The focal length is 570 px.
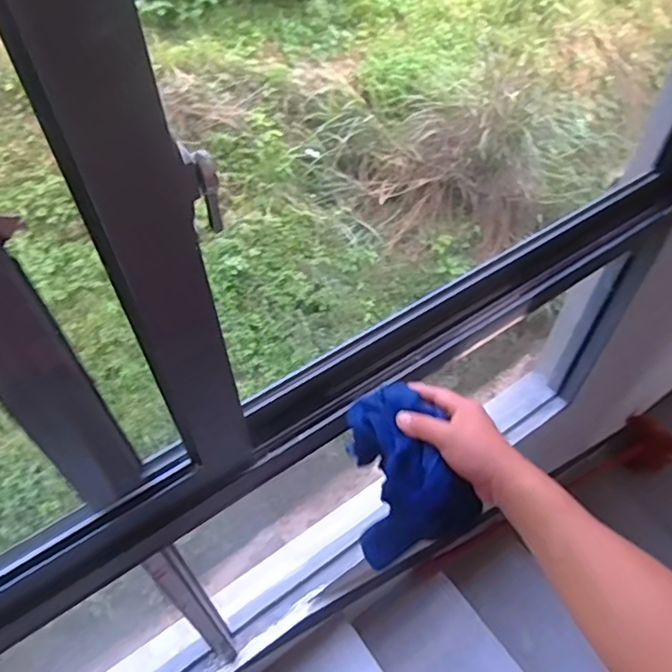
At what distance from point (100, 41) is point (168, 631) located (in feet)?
3.563

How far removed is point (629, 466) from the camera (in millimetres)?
2179

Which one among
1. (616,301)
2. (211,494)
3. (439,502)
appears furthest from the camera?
(616,301)

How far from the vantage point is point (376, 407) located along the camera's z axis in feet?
1.885

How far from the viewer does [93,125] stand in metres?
0.304

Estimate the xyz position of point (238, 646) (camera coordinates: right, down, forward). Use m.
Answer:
(-0.184, 0.583, 1.064)

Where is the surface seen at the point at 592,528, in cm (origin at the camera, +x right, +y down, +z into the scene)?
(20.4, 15.3, 45.1)

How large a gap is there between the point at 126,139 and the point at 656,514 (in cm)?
236.1

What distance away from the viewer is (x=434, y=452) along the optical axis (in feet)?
1.710

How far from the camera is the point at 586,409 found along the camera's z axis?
2204 mm

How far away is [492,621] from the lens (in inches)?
55.24

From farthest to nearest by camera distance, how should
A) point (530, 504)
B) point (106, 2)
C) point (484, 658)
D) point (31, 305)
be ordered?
point (484, 658) > point (530, 504) > point (31, 305) > point (106, 2)

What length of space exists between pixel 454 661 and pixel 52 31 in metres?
1.501

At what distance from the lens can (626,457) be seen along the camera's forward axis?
86.00 inches

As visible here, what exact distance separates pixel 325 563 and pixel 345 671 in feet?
0.764

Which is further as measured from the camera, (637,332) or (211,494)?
(637,332)

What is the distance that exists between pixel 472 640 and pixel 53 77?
1.492m

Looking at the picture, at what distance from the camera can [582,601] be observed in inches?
17.27

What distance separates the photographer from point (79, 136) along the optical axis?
305 millimetres

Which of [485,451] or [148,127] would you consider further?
[485,451]

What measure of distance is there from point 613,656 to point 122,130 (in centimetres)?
48.7

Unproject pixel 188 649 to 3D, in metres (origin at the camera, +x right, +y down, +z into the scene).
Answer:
(-0.276, 0.586, 1.061)

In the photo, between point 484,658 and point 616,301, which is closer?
point 616,301
